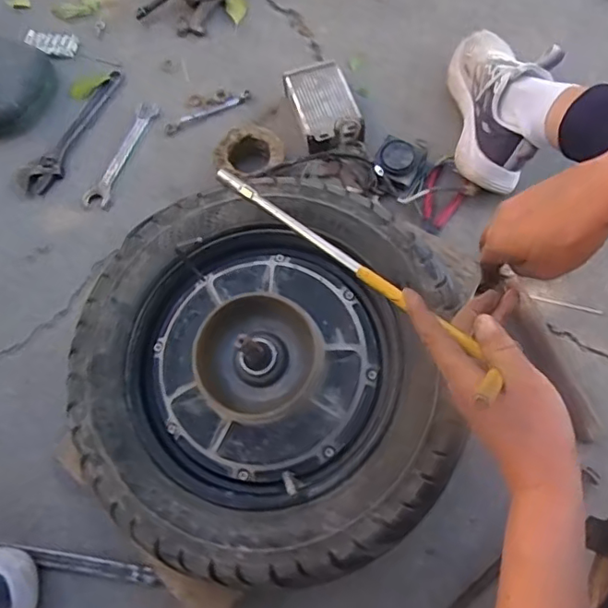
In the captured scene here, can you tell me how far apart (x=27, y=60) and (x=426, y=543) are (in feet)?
2.91

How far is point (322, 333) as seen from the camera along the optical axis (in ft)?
1.82

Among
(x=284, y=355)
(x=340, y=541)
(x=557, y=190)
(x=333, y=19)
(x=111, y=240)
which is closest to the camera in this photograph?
(x=557, y=190)

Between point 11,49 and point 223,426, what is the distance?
2.343 ft

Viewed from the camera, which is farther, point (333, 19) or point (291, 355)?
point (333, 19)

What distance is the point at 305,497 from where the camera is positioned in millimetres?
508

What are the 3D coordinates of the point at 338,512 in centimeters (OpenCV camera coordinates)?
(2.9, 17.9, 49.2)

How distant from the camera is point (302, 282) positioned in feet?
1.86

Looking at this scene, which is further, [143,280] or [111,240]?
[111,240]

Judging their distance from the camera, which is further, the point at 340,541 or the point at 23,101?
the point at 23,101

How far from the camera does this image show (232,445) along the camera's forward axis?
53.0 cm

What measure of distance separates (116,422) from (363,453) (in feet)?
0.77

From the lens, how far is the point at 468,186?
29.57 inches

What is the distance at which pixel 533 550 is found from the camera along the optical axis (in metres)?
0.34

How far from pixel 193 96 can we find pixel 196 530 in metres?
0.63

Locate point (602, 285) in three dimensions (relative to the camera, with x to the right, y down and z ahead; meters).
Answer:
(0.383, -0.024, 0.722)

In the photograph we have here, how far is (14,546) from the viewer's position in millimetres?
663

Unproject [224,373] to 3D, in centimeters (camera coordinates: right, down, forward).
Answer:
(-7.6, 6.6, 54.8)

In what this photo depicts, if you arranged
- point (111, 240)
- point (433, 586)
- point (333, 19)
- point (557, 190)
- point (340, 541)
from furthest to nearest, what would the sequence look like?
point (333, 19), point (111, 240), point (433, 586), point (340, 541), point (557, 190)

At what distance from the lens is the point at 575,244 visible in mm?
381

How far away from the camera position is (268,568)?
489 mm

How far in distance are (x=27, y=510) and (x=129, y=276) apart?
33.5cm

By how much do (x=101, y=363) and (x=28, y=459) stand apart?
10.08 inches
